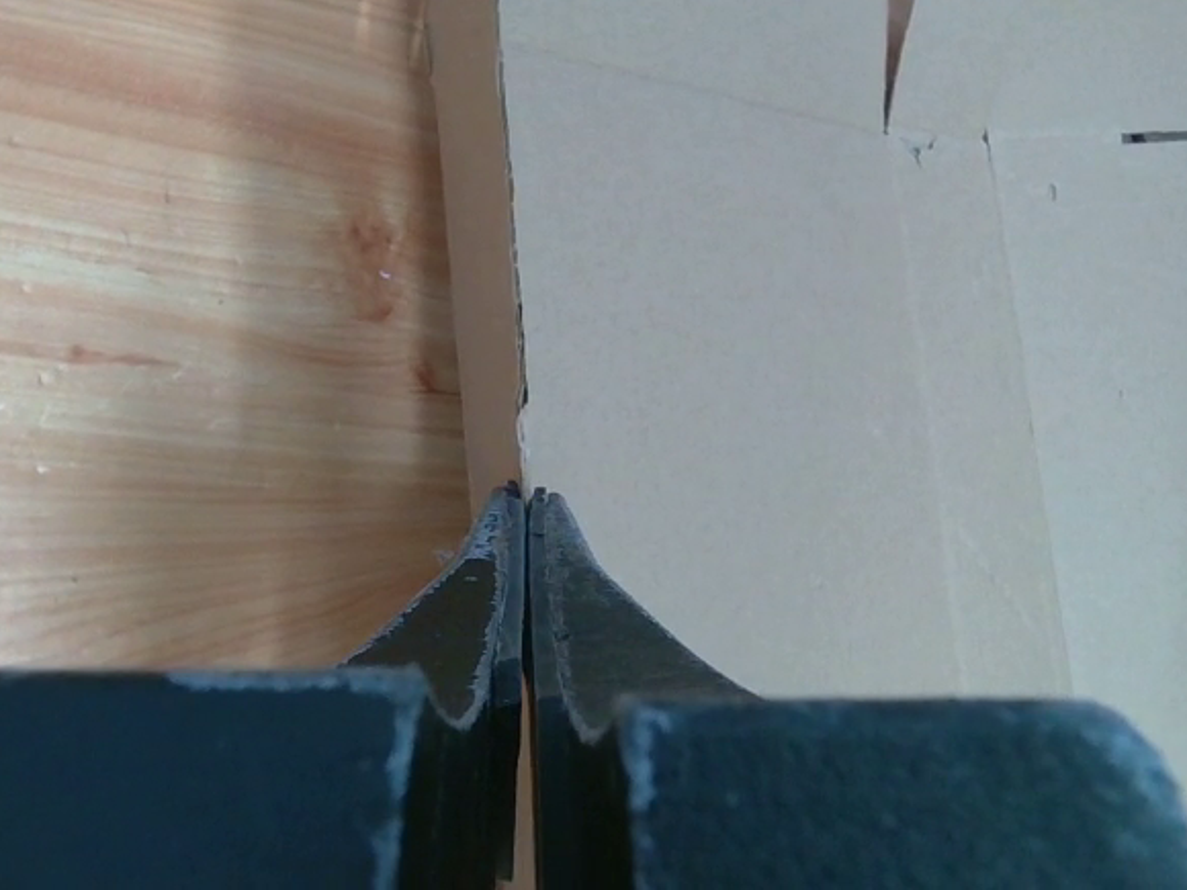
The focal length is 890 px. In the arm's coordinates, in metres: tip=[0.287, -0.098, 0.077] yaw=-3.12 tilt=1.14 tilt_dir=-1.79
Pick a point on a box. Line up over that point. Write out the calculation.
Box: pixel (928, 367)
Spot straight below the gripper: (395, 528)
Error right in the picture ~ 0.169 m
Error up in the picture ~ 0.056 m
Picture right, in the arm's axes = (cos(yaw), sin(yaw)) = (cos(-3.12), sin(-3.12)) = (-1.000, -0.022)
Picture up, in the arm's axes = (-sin(yaw), cos(yaw)) = (0.022, -1.000)
Move = error right * picture right + error up * picture up = 0.169 * (-1.000, -0.022) + 0.056 * (0.022, -1.000) = (-0.168, -0.060) m
Target = tip + move = (0.287, -0.098) + (-0.168, -0.060) = (0.119, -0.158) m
Distance to move = sqrt((-0.168)**2 + (-0.060)**2) = 0.178 m
Lined up before moving (within 0.02 m)? 0.178 >= 0.02, so no
